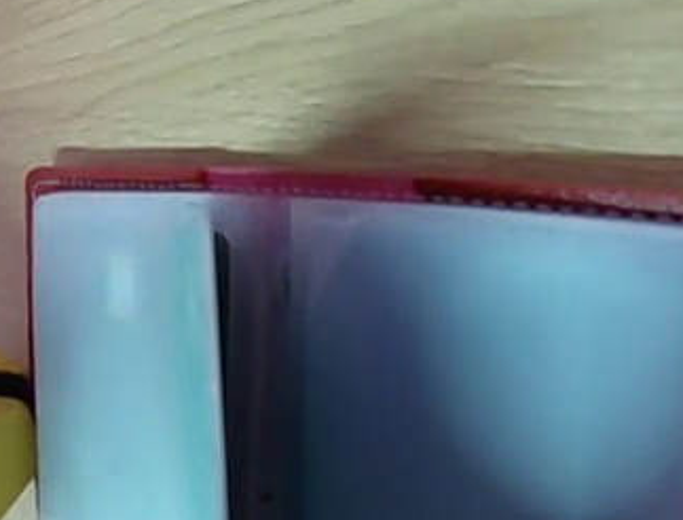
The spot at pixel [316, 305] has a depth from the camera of 11.6 cm.
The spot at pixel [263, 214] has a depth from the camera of 12.2 cm.
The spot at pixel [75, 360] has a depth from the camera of 15.2 cm.
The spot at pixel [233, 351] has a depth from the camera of 12.5 cm.
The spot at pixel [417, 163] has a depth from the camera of 11.4 cm.
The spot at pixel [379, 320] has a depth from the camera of 10.8 cm.
